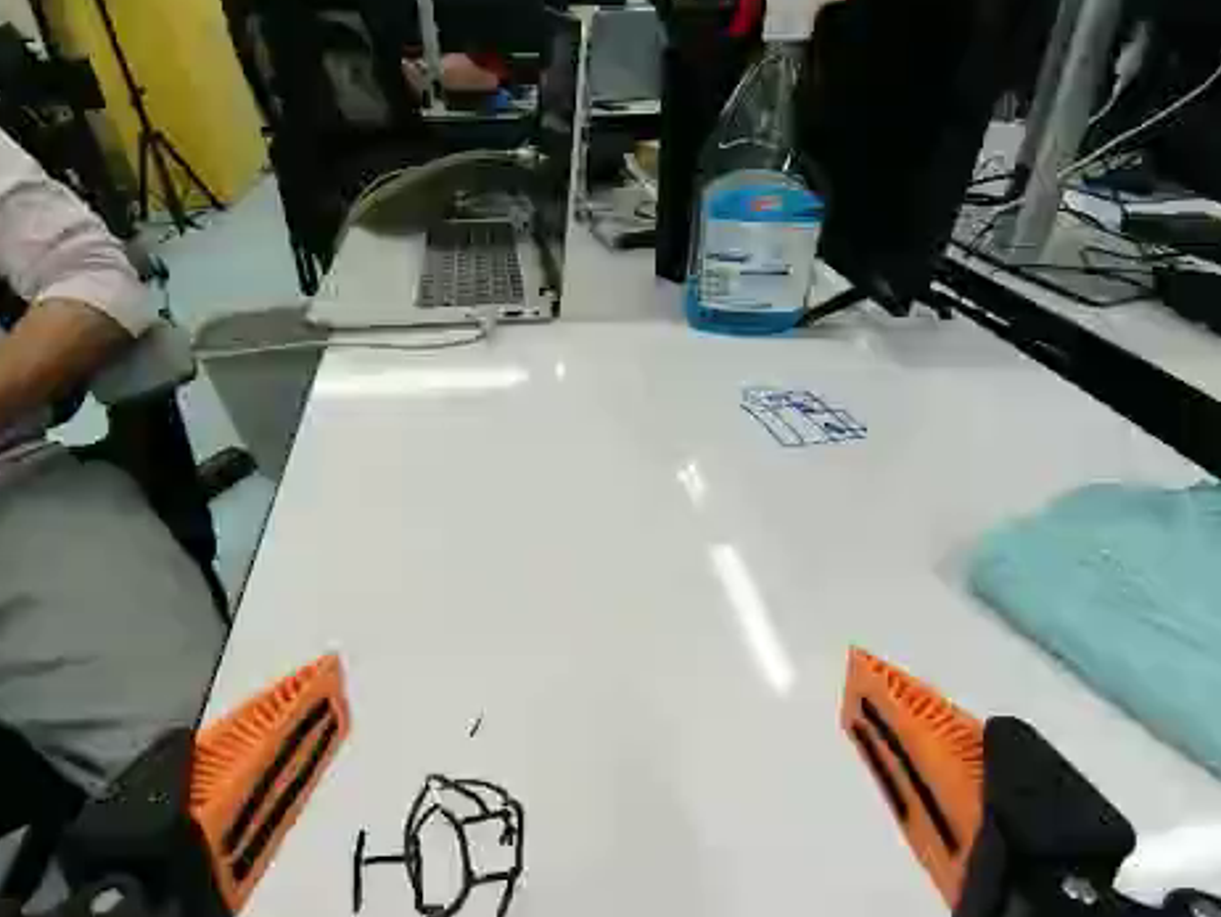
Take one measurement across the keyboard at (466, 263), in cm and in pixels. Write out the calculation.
Real span ≈ 9.6 cm
Endpoints: (425, 265), (520, 262)
Span in the image = √((520 - 425)² + (265 - 262)²) = 95 px
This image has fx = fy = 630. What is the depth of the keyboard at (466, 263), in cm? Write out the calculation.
Depth = focal length · real span / span in the image = 630 · 9.6 / 95 = 63.7 cm
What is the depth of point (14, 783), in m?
0.48
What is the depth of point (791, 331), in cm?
58.1
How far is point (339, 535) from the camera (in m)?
0.34
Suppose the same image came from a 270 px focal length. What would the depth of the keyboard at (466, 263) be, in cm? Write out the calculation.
Depth = focal length · real span / span in the image = 270 · 9.6 / 95 = 27.3 cm
